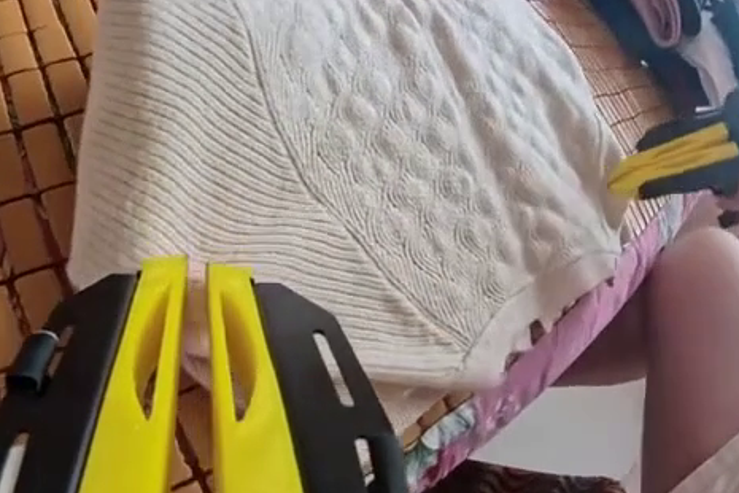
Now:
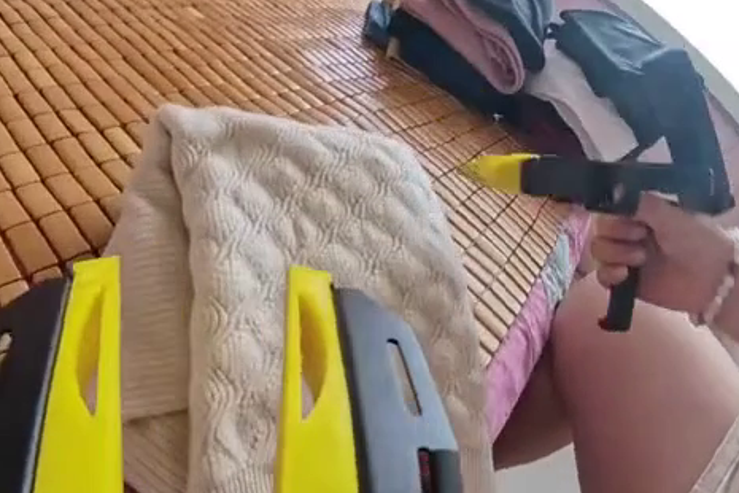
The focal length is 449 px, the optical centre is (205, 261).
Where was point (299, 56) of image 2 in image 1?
out of view
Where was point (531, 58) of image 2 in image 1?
[689, 21]
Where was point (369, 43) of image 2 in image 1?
out of view
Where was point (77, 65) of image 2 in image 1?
out of view
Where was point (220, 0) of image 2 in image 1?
out of view
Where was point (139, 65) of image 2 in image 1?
out of view
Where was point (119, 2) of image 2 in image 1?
out of view
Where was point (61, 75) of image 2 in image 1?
out of view
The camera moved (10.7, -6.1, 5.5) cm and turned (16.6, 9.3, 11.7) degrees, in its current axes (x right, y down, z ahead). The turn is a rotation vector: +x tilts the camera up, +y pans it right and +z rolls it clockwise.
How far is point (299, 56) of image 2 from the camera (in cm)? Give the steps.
Match in image 1: out of view, so can't triangulate
Estimated depth ≈ 72.4 cm
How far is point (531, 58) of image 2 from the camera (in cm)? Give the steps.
Match in image 1: (689, 21)
Lens distortion: too large to triangulate
Estimated depth ≈ 69.2 cm
